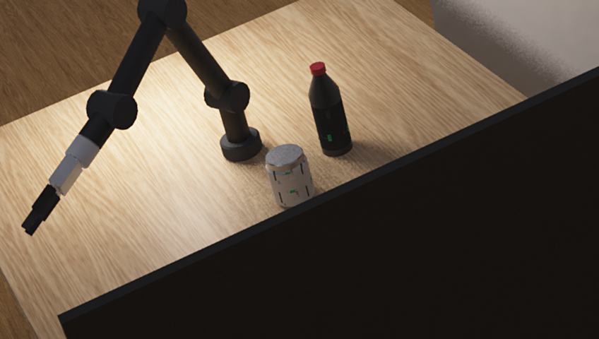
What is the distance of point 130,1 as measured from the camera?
5.354 m

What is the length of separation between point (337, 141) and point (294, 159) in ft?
0.539

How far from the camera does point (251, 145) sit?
300.0 cm

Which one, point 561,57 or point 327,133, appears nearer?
point 327,133

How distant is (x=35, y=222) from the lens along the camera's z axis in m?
2.646

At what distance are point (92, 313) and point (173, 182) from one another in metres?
1.182

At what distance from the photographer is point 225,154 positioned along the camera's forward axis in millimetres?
3017

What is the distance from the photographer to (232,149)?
299.9cm

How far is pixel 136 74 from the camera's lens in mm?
2697

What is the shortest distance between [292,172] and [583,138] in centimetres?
85.0

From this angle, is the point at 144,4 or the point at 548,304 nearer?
the point at 548,304

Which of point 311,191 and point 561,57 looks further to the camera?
point 561,57

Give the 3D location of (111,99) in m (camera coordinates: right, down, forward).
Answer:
(-0.327, -0.122, 2.651)

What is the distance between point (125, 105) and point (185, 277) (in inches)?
33.14

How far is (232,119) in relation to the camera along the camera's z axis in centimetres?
297.7

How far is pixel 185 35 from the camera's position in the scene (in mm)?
2811

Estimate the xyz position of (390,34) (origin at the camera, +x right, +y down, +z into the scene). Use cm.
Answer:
(19.8, -29.3, 330.2)

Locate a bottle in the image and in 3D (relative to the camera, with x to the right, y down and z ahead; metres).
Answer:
(328,113), at (0.056, -0.107, 2.898)
